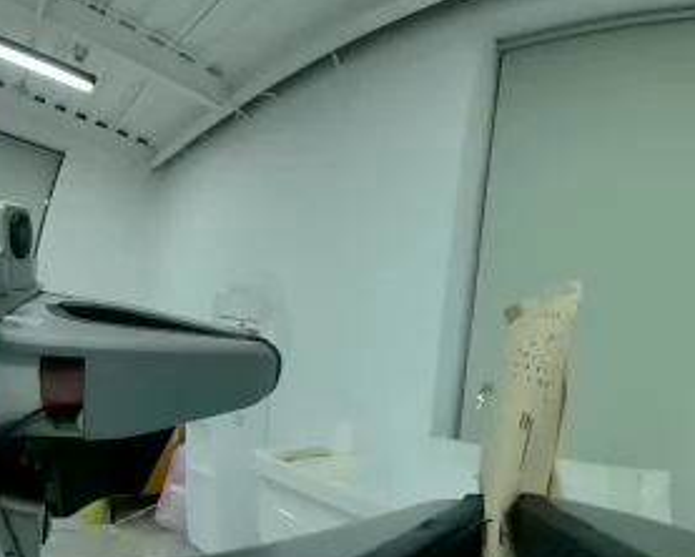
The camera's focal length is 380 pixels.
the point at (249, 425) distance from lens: 1683 millimetres
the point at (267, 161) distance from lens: 2478 millimetres
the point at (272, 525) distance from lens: 968 millimetres
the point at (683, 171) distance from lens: 905 millimetres
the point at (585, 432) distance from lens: 958 millimetres
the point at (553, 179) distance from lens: 1253 millimetres
